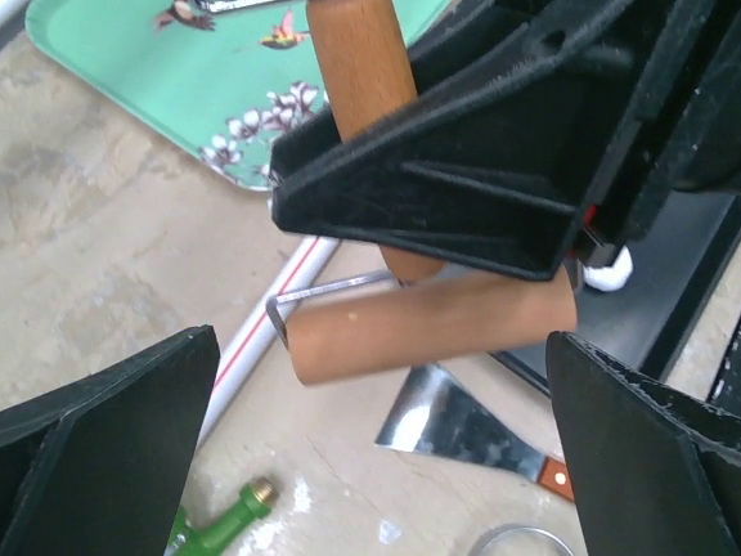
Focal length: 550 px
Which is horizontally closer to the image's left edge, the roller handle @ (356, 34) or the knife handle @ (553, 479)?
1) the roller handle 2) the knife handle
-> 1)
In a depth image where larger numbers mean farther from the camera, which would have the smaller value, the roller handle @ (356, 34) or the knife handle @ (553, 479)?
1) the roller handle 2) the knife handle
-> 1)
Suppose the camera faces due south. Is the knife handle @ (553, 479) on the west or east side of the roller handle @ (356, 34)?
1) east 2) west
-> 2)
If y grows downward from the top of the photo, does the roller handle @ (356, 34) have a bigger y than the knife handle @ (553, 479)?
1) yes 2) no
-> 2)
